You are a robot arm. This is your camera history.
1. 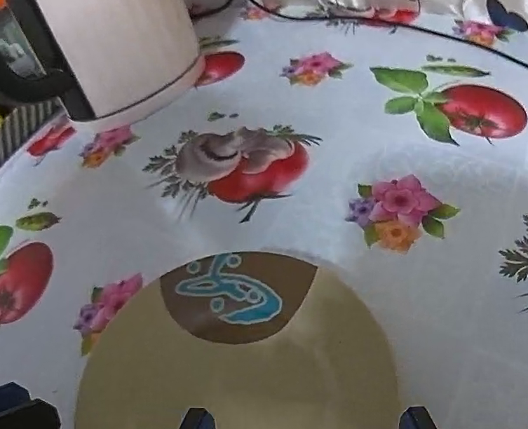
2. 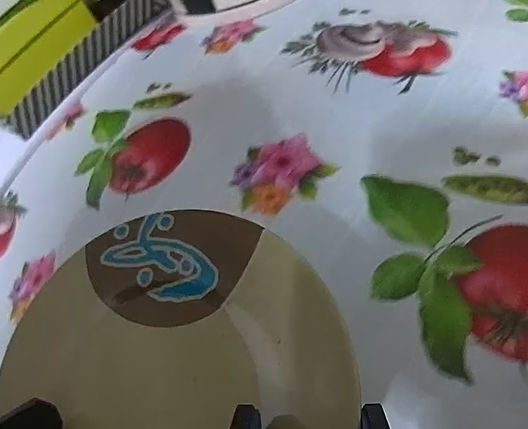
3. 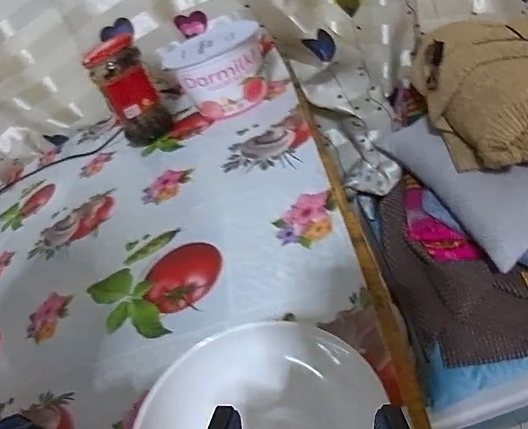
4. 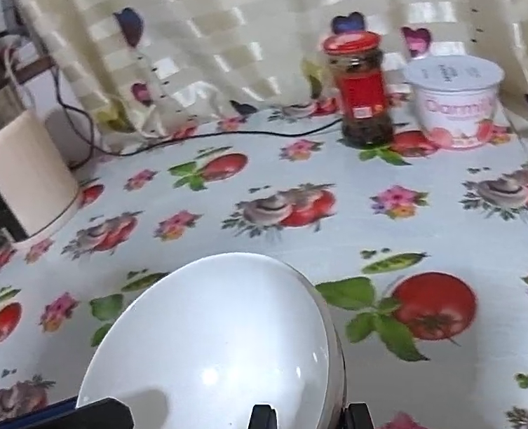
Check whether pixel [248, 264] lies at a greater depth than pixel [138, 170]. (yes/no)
no
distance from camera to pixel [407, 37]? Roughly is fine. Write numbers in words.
fifty-five centimetres
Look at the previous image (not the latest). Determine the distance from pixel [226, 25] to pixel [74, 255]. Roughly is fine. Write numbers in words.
thirty-two centimetres
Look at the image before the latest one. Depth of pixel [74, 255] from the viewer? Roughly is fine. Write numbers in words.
forty centimetres
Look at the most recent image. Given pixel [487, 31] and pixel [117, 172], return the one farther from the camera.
pixel [117, 172]
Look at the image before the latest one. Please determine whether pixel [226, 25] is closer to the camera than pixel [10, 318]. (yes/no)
no
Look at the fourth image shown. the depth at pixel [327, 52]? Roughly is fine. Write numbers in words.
forty-four centimetres
